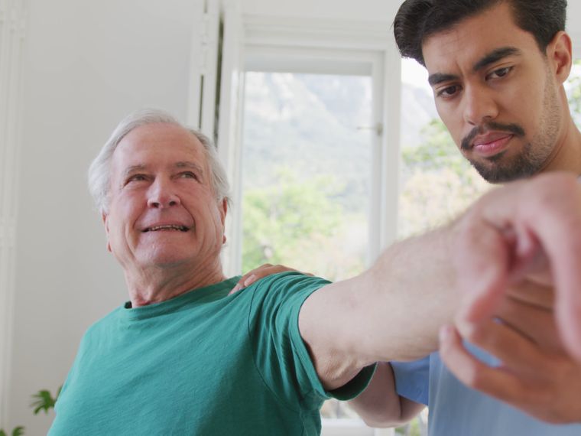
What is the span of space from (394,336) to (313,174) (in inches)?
89.6

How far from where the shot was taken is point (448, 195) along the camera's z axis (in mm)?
3247

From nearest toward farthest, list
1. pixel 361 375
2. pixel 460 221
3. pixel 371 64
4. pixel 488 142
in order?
pixel 460 221, pixel 361 375, pixel 488 142, pixel 371 64

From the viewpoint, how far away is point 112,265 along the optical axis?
268cm

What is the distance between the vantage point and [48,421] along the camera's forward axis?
8.56 feet

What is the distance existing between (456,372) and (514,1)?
88 centimetres

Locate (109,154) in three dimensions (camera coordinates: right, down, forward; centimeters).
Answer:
(-39, -14, 141)

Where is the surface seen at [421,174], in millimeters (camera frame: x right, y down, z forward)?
(648, -217, 3144)

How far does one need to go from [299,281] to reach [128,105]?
1.96 m

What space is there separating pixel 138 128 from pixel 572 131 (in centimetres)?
86

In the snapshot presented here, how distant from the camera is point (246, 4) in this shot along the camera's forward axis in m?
2.67

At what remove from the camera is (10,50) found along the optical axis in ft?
7.77

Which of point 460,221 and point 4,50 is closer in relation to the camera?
point 460,221

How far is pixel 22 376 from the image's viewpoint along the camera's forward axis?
2648 mm

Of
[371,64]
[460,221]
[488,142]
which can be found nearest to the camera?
[460,221]

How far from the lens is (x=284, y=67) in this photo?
2841 millimetres

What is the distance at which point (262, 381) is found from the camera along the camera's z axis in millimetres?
957

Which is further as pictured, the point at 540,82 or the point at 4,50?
the point at 4,50

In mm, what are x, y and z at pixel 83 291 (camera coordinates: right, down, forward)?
(-848, 303, 2684)

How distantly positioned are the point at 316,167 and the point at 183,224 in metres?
1.61

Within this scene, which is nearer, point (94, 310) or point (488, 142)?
point (488, 142)

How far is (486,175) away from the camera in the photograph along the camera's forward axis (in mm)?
1166

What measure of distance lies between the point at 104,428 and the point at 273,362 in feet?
1.18
